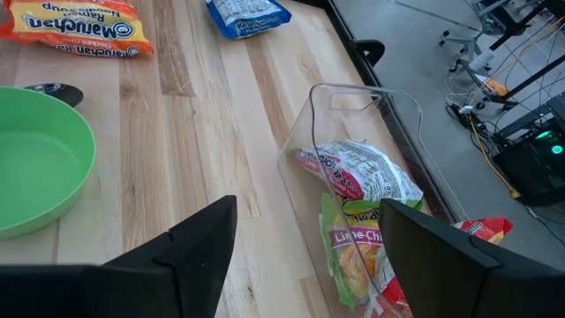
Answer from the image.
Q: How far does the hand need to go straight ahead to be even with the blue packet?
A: around 14.8 inches
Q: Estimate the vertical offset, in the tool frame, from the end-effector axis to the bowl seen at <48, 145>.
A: 0.8 inches down
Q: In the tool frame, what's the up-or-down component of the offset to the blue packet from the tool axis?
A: 4.2 inches up
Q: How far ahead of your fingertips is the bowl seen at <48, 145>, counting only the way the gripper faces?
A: around 5.8 inches
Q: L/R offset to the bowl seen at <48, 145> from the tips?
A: 8.7 inches left
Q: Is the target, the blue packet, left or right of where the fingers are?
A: left
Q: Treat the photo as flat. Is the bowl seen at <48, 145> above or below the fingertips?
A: above
